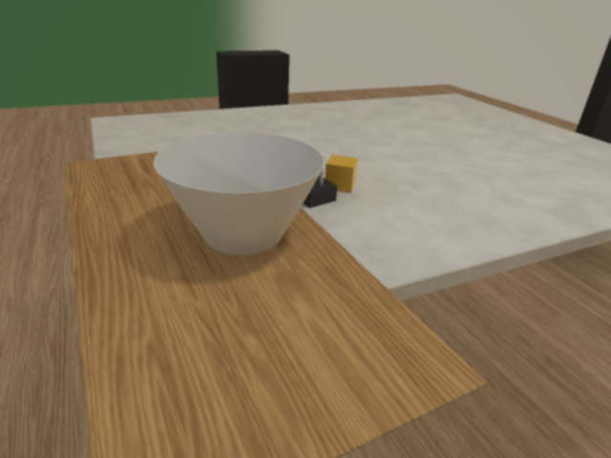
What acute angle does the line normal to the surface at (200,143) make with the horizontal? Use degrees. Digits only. 23
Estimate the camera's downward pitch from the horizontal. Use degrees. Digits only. 30
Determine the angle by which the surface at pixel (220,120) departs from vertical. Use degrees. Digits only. 90
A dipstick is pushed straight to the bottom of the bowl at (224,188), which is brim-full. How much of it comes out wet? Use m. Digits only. 0.106
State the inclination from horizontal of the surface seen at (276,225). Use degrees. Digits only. 64
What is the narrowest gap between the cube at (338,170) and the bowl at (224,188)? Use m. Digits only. 0.116
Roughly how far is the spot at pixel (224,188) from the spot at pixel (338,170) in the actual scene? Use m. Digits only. 0.196
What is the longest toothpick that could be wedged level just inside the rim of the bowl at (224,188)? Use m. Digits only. 0.203
